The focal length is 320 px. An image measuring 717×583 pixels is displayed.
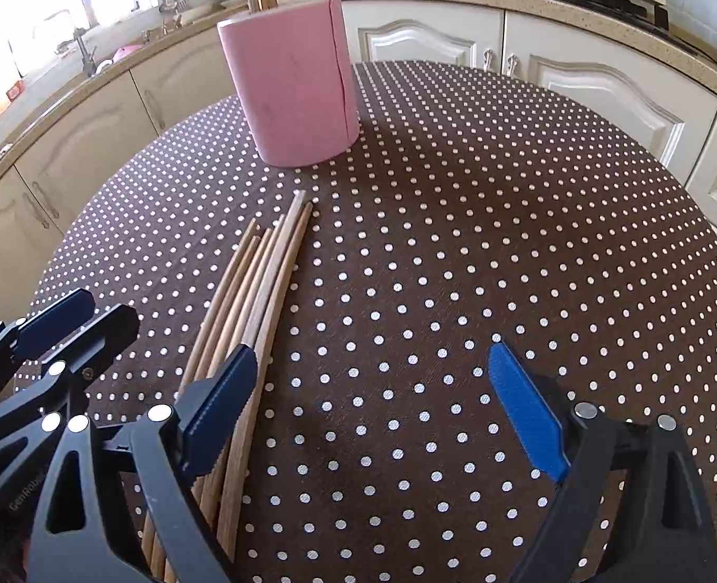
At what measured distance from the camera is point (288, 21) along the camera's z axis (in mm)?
127

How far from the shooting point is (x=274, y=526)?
0.096 metres

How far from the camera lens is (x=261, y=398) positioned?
0.126m

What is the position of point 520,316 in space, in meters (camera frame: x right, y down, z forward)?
(0.070, 0.012, 0.130)

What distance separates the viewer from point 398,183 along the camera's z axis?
0.187 meters

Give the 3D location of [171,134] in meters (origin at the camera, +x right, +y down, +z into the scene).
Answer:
(-0.216, -0.170, 0.290)

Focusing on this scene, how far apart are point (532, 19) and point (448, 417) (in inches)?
23.15

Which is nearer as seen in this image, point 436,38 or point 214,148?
point 214,148

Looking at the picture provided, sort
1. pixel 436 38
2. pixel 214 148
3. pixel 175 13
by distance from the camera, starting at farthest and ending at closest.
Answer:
pixel 175 13 > pixel 436 38 > pixel 214 148

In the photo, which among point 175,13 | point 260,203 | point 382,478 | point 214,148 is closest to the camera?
point 382,478

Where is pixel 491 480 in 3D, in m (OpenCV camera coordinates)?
(0.046, 0.070, 0.096)

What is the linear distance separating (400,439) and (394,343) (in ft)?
0.131

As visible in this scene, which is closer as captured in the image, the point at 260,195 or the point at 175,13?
the point at 260,195

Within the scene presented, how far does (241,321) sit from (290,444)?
0.196ft

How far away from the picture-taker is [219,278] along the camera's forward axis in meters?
0.165

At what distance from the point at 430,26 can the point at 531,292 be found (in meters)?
0.617

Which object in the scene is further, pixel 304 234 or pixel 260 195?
pixel 260 195

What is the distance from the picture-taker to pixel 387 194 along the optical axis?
18.2 cm

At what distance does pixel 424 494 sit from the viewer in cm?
9.8

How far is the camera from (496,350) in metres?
0.105

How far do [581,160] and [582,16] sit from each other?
14.53 inches

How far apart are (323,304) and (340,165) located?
106 millimetres

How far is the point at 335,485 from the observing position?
0.104 meters
